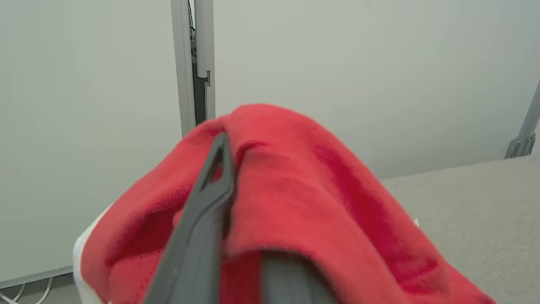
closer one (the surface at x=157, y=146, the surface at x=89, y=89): surface at x=89, y=89
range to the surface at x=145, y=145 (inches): 25.6
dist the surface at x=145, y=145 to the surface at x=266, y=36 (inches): 13.3
